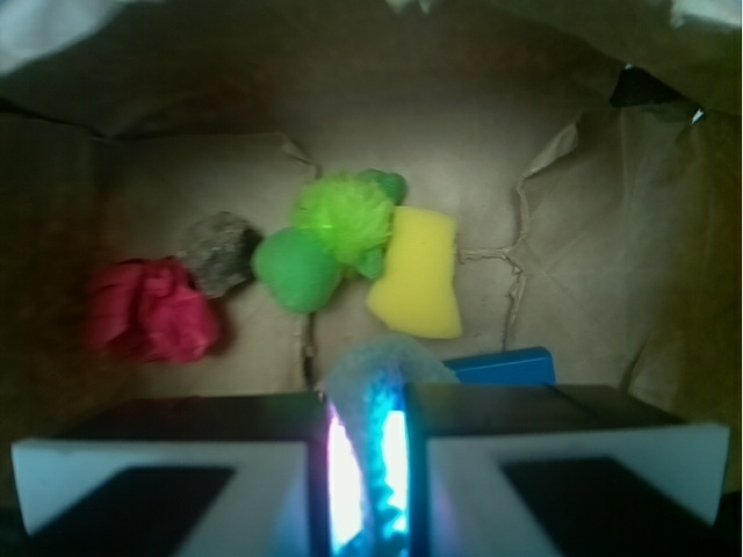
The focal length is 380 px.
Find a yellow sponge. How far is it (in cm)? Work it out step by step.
Location: (415, 274)
Edge pixels: (413, 208), (413, 334)
Apparent size = 334 - 208 = 126 px
Real size ~ 5.3 cm
Depth = focal length * real size / apparent size = 380 * 5.3 / 126 = 16.0 cm
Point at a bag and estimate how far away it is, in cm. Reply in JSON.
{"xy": [579, 267], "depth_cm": 17.8}
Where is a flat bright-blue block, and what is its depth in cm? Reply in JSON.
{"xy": [505, 364], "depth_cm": 17.4}
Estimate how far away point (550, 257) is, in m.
0.179
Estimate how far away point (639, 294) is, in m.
0.173
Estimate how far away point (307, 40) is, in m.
0.145
